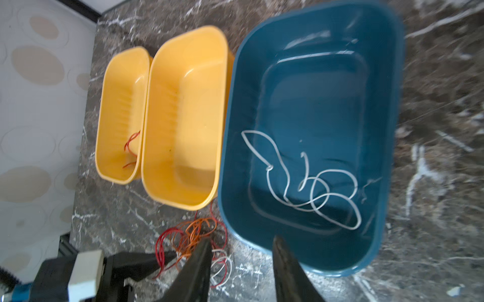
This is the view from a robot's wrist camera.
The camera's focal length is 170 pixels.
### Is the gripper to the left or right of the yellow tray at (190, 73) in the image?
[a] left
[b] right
b

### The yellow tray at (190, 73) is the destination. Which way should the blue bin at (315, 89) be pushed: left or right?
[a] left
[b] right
a

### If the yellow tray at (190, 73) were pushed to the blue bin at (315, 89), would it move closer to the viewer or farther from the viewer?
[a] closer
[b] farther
a

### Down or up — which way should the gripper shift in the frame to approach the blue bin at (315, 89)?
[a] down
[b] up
b

